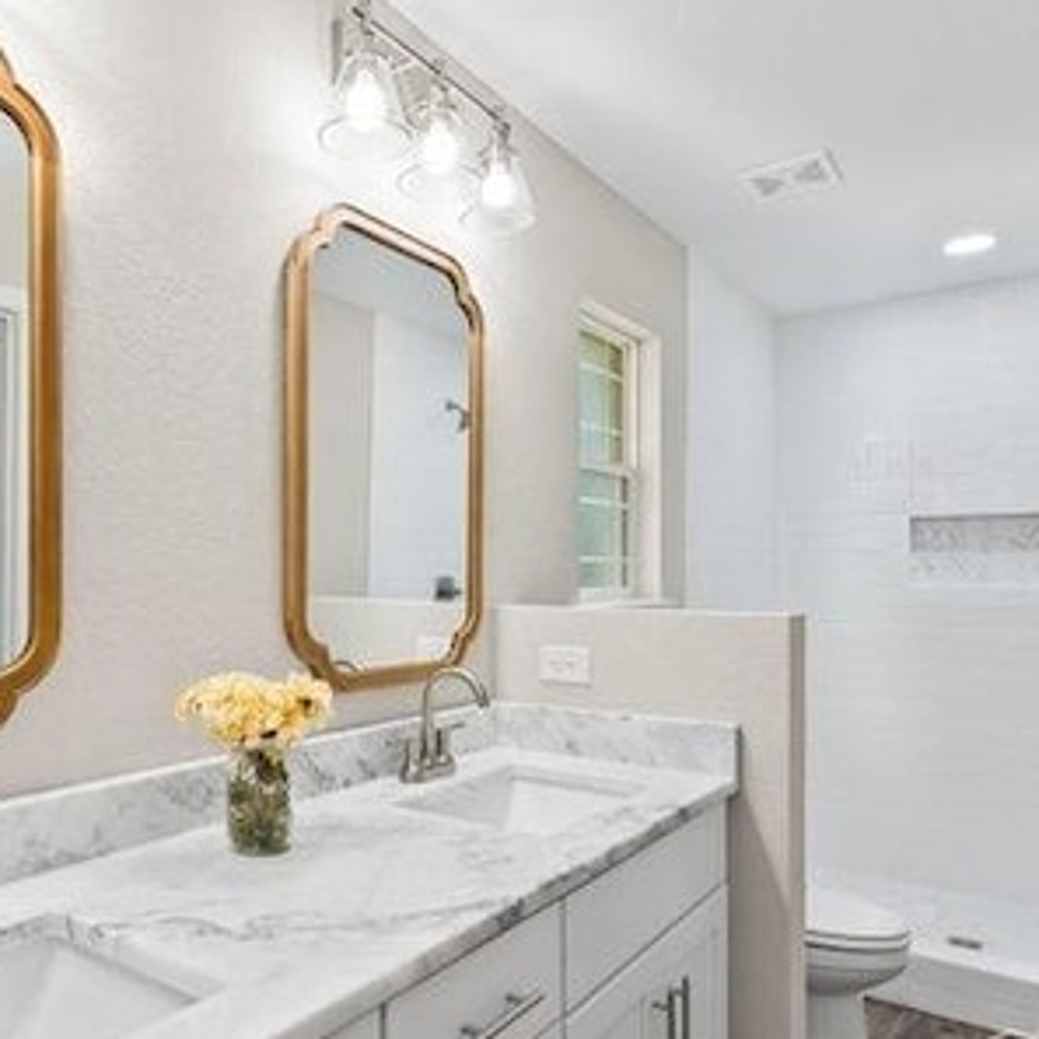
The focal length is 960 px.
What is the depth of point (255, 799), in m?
1.320
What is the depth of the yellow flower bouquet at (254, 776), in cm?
132.4
